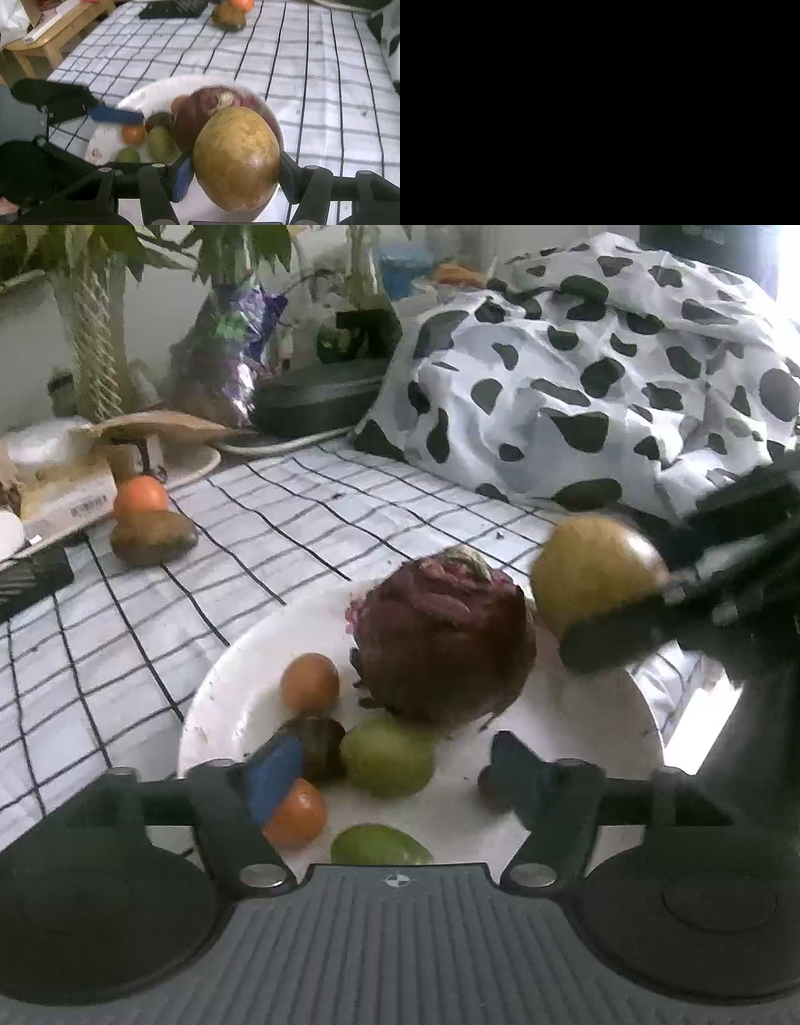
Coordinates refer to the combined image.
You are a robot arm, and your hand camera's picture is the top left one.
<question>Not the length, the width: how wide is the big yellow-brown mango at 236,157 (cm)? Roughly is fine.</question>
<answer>4</answer>
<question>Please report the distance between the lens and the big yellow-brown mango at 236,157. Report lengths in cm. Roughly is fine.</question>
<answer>11</answer>
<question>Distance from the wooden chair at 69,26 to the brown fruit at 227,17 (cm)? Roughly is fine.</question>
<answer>66</answer>
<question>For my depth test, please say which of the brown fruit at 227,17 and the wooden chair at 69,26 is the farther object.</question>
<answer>wooden chair</answer>
